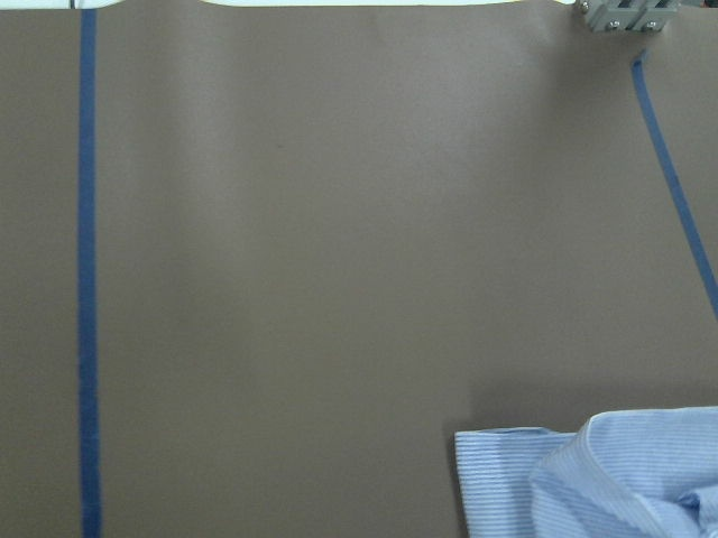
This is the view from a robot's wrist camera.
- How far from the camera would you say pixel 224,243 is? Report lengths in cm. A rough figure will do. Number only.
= 32
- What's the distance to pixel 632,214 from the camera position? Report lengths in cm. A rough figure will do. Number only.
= 36
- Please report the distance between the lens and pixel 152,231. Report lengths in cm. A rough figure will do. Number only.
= 32
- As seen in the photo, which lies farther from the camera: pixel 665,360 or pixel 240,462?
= pixel 665,360
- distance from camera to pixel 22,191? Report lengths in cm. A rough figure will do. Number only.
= 31
